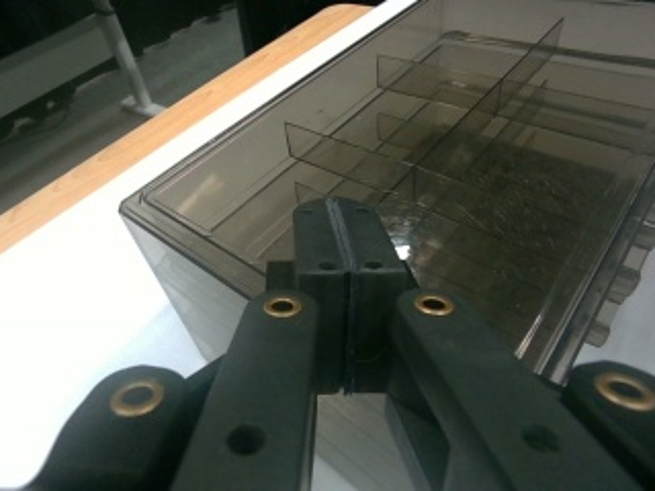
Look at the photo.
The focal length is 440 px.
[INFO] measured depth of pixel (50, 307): 25 centimeters
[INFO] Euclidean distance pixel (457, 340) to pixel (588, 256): 6 centimeters
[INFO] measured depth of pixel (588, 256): 11 centimeters
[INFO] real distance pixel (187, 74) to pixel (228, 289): 224 centimeters
